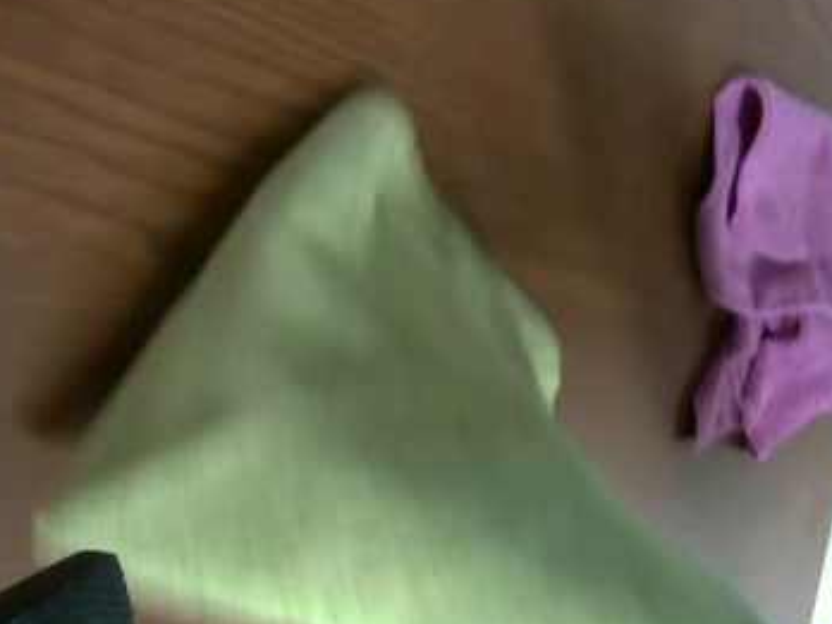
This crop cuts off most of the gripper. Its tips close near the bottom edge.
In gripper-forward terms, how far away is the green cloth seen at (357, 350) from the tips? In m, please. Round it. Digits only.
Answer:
0.17
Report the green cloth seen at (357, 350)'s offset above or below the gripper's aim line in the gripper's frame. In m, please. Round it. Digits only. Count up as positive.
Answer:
-0.06
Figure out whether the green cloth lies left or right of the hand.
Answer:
left
